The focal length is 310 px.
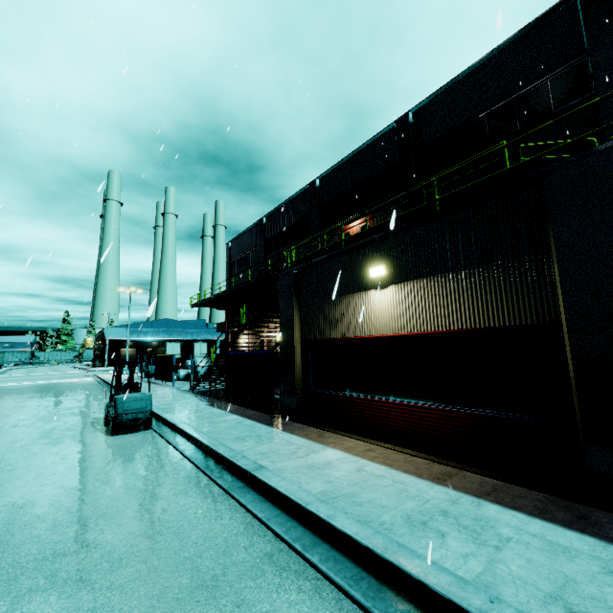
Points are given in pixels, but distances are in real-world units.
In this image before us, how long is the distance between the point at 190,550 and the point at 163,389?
1726cm

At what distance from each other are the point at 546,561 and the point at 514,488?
173 centimetres

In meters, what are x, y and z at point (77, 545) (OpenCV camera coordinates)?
(-2.97, 3.10, 3.97)

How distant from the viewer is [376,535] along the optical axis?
11.5 feet

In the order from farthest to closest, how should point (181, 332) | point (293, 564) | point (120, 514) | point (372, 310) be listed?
point (181, 332) → point (372, 310) → point (120, 514) → point (293, 564)

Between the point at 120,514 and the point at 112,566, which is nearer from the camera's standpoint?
the point at 112,566

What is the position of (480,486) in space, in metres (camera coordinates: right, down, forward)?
(2.68, 2.76, 4.72)

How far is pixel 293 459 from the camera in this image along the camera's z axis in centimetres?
613

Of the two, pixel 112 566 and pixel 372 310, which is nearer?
pixel 112 566

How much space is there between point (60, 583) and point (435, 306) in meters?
6.98

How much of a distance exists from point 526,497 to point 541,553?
52.8 inches

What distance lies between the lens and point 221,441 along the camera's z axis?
755 centimetres

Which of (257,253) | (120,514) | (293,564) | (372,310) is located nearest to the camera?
(293,564)

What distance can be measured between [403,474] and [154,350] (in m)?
65.2

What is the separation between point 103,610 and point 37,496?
3757mm

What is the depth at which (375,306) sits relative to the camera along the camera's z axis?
7.83 metres

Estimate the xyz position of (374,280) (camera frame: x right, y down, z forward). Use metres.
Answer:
(1.75, -0.68, 7.94)

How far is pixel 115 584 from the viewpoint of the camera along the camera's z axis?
3.27 meters

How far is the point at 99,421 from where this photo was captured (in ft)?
37.6

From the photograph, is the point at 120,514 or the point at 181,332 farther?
the point at 181,332

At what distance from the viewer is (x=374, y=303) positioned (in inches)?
311

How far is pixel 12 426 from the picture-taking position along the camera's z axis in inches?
436

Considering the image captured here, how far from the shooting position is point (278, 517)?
436 centimetres
